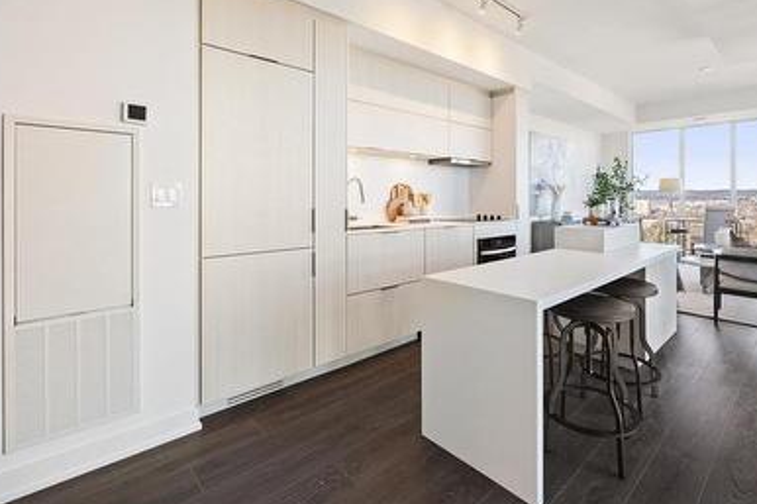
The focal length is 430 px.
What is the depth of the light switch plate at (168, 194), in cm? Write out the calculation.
Endpoints: (150, 195), (182, 195)
True size ≈ 15.4 cm
Size in the image = 182 - 150 = 32 px
Distance = focal length · true size / size in the image = 430 · 15.4 / 32 = 206.9 cm
